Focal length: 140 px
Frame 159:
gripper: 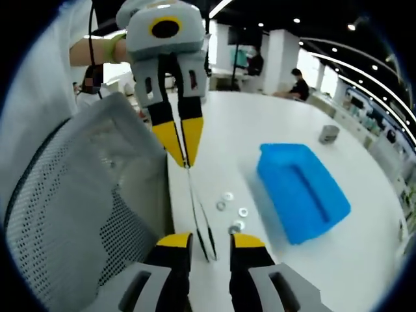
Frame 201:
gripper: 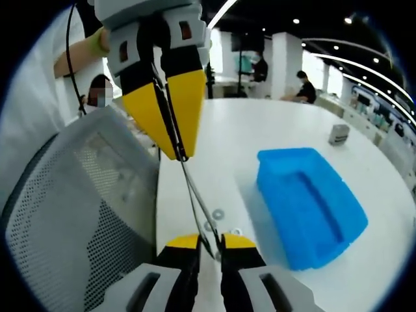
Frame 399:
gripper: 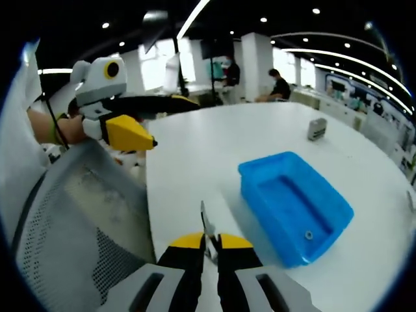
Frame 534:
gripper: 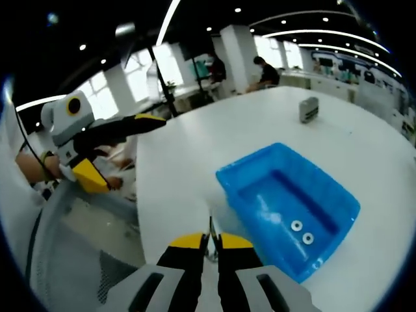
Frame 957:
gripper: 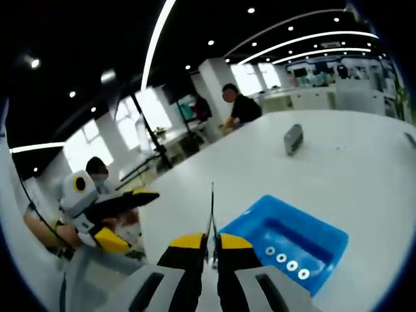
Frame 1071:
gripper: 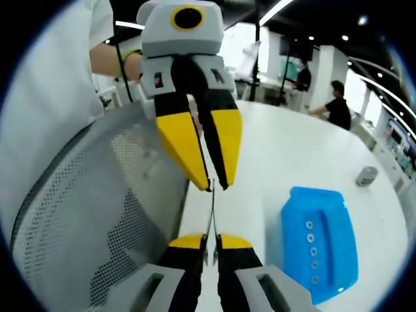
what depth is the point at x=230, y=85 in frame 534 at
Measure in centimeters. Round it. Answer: 383
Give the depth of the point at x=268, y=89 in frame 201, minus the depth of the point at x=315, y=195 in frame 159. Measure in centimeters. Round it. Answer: 340
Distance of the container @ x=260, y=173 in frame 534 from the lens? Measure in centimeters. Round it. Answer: 22
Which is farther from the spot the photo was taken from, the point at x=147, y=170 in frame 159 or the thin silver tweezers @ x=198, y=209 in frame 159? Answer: point at x=147, y=170 in frame 159
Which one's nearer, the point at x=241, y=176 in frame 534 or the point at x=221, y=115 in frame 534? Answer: point at x=241, y=176 in frame 534
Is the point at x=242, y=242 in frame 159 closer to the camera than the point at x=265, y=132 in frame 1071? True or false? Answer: true
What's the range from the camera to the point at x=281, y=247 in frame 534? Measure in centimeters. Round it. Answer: 13
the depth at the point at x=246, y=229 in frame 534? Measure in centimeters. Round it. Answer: 17
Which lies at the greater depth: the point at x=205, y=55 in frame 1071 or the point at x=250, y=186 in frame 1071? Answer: point at x=250, y=186 in frame 1071
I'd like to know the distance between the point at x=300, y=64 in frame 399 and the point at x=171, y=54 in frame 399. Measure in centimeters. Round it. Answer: 497
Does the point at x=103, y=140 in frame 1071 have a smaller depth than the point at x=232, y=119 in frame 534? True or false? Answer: true
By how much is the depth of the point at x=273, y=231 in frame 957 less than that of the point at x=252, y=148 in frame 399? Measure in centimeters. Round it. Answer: 14
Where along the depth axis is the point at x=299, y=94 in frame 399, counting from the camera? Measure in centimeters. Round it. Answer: 232
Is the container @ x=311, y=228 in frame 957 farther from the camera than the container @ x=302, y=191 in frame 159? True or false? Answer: false
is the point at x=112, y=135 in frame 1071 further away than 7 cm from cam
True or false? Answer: true
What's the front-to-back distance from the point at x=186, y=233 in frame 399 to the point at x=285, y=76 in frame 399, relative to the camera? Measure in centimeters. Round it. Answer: 358
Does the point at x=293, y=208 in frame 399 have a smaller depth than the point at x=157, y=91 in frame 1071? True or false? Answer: false
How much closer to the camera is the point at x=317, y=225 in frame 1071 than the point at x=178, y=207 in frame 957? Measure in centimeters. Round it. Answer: 23
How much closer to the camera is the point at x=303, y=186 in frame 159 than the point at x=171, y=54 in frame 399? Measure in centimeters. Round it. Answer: 262
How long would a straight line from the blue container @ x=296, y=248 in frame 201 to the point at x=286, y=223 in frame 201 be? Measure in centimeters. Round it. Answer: 3
